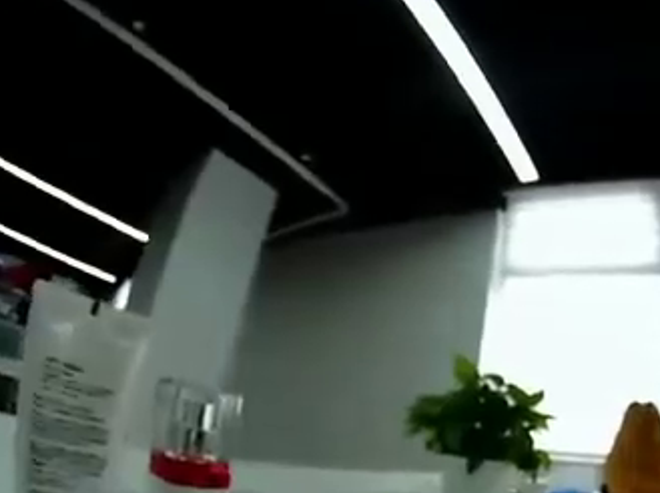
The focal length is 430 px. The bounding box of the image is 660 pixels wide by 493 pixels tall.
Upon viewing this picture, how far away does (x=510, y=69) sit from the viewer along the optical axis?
2226mm

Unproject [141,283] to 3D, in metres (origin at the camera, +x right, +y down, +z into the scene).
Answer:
(-1.413, 0.206, 2.937)

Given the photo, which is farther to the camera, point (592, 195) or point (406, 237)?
point (406, 237)

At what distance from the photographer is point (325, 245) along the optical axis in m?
3.79

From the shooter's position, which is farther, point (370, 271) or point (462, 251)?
point (370, 271)

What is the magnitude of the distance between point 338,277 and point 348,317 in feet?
1.32

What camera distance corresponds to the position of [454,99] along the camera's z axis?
8.536ft

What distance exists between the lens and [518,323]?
7.999ft

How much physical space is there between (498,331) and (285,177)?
2.14m

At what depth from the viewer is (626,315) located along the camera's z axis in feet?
6.54

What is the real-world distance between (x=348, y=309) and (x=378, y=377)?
646 mm

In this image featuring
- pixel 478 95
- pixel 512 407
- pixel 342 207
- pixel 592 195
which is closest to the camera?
pixel 512 407

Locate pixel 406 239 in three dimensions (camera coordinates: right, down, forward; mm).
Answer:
(586, -56, 3266)

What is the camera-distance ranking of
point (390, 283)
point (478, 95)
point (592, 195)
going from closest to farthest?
point (478, 95) → point (592, 195) → point (390, 283)

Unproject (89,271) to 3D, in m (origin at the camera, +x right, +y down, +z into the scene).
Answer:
(-3.025, 0.146, 4.681)

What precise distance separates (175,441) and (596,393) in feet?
7.97

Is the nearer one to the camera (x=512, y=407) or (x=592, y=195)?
(x=512, y=407)

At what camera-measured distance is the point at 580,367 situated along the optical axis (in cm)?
204.6

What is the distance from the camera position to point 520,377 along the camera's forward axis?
2.27 metres

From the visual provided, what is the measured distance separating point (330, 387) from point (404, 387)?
62.9 cm

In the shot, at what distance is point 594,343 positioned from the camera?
205.5 cm

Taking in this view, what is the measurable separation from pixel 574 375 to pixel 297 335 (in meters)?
2.20

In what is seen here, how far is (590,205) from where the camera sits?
2470mm
